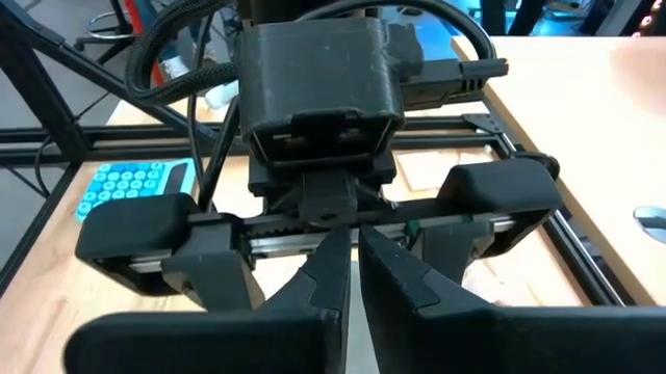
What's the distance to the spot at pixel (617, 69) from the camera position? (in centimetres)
I'd estimate 86.3 cm.
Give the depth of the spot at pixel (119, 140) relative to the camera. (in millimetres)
That's 599 mm.
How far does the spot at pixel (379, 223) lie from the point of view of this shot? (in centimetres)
Maybe 14.2 cm.
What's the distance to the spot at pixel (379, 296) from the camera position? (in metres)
The spot at pixel (379, 296) sits about 0.080 m away.
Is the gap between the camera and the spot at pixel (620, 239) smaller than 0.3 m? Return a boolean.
False
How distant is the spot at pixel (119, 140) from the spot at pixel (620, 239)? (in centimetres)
Best guess: 82.2 cm.
